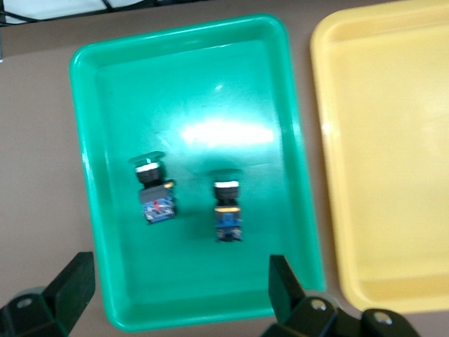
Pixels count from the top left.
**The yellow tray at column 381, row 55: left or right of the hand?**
Right.

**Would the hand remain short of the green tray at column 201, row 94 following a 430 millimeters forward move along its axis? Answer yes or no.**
No.

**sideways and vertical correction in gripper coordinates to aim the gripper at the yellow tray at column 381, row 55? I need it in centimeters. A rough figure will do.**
Right: 22 centimeters / up: 15 centimeters.

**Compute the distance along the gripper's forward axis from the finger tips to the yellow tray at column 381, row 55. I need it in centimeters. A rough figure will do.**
20 centimeters.

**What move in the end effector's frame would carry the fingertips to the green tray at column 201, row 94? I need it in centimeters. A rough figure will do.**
Right: 1 centimeter / up: 11 centimeters / forward: 21 centimeters.

